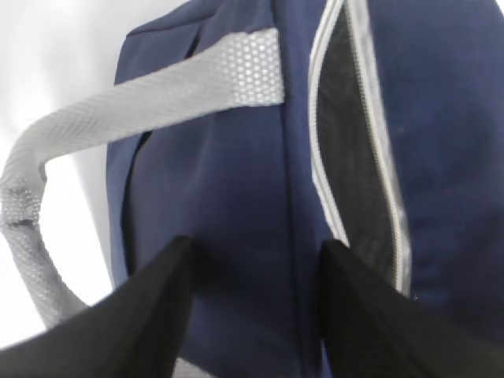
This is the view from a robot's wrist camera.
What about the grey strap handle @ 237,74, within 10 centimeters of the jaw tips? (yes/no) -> yes
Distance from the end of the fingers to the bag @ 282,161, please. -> 4.4 centimeters
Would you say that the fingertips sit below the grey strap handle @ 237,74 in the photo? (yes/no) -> yes
